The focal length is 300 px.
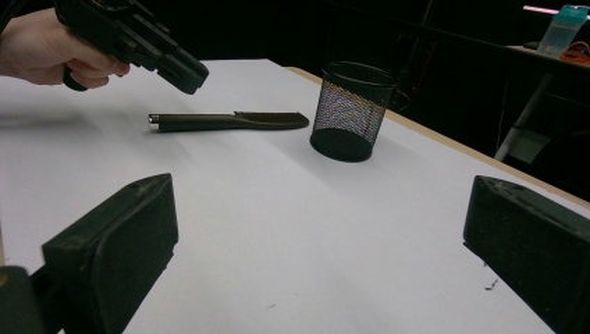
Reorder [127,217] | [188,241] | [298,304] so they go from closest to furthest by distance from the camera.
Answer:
[127,217] → [298,304] → [188,241]

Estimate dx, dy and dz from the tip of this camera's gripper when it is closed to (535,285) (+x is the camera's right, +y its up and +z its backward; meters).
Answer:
(0.049, -0.020, 0.041)

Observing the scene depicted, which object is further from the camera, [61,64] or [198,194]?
[61,64]

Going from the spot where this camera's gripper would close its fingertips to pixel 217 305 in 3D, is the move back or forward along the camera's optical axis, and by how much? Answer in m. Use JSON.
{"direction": "forward", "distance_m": 0.075}

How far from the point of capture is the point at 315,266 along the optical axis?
8.85 inches

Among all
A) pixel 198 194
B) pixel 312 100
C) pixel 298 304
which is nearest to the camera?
pixel 298 304

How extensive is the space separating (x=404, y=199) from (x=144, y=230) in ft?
0.960

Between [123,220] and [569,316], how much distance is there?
0.314ft

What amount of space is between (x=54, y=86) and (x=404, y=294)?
0.493 m

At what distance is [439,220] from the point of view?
0.298m

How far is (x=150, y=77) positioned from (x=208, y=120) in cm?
20.6

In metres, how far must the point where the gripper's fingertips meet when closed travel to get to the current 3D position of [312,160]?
0.246

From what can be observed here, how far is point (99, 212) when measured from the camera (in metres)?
0.063

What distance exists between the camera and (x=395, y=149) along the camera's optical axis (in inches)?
16.60

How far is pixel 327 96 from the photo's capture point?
34.9cm

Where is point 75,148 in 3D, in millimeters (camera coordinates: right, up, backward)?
(-219, 20, -302)

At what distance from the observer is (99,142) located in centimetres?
31.6

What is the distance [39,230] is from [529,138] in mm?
1758

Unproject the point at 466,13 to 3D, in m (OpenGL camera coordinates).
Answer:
(0.858, 0.766, -1.485)

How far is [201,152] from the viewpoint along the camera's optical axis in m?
0.334

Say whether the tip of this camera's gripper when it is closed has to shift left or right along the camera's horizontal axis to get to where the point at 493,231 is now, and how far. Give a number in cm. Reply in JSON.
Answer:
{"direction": "right", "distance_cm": 4.6}

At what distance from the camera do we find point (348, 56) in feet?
5.907

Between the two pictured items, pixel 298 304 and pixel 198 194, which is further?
pixel 198 194

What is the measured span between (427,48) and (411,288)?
187.1 centimetres

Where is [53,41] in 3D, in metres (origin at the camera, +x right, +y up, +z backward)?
(-0.223, 0.118, -0.279)

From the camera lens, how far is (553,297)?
0.068 metres
